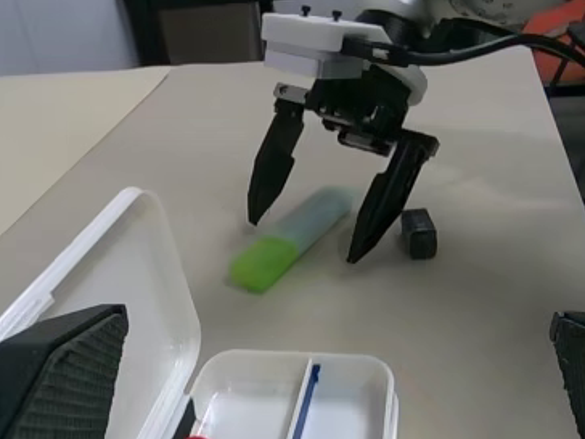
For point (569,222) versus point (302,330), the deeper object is point (569,222).
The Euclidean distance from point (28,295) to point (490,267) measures 9 in.
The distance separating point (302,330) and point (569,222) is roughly 7 in.
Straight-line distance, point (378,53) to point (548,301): 6 in.
